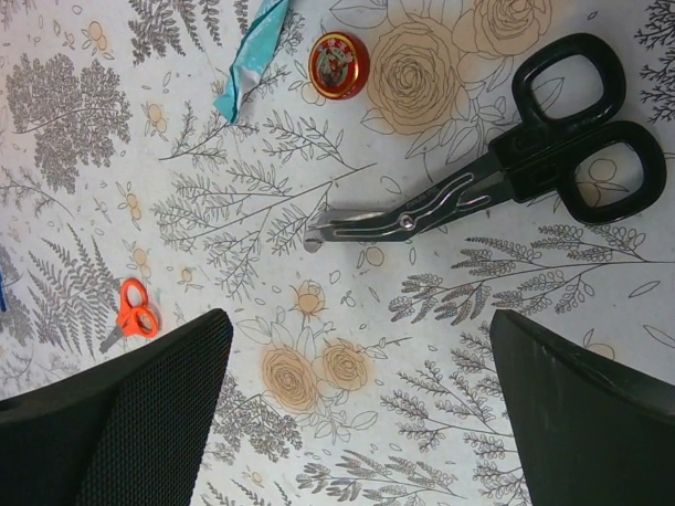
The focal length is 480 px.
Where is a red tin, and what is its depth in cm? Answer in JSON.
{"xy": [338, 65], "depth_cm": 18.9}
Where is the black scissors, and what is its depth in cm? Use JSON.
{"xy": [509, 174], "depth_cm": 17.1}
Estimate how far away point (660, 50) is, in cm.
14.4
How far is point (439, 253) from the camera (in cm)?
20.0
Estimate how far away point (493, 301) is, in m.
0.195
